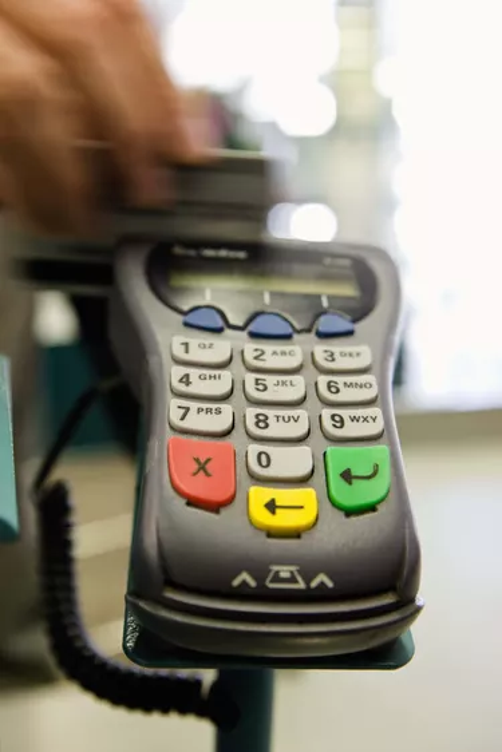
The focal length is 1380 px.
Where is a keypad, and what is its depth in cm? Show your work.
Position in the image: (277, 430)
Edges: (170, 403), (387, 459)
Span in pixels = sqrt((387 - 170)**2 + (459 - 403)**2) = 224 px
True span ~ 7.2 cm
Depth = focal length * true span / span in pixels = 1380 * 7.2 / 224 = 44.4 cm
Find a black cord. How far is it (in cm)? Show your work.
Position in the image: (71, 622)
Edges: (42, 464), (151, 711)
Span in pixels = sqrt((151 - 42)**2 + (711 - 464)**2) = 270 px
True span ~ 10.8 cm
Depth = focal length * true span / span in pixels = 1380 * 10.8 / 270 = 55.2 cm
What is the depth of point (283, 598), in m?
0.407
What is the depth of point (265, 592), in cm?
40.6
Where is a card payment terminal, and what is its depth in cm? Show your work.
Position in the image: (267, 447)
Edges: (238, 242), (295, 656)
Span in pixels = sqrt((295 - 238)**2 + (656 - 242)**2) = 418 px
True span ~ 13.3 cm
Depth = focal length * true span / span in pixels = 1380 * 13.3 / 418 = 43.9 cm
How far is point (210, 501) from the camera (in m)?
0.420
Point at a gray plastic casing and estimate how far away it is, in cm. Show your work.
Position in the image: (226, 539)
Edges: (150, 246), (307, 652)
Span in pixels = sqrt((307 - 150)**2 + (652 - 246)**2) = 435 px
True span ~ 13.1 cm
Depth = focal length * true span / span in pixels = 1380 * 13.1 / 435 = 41.6 cm
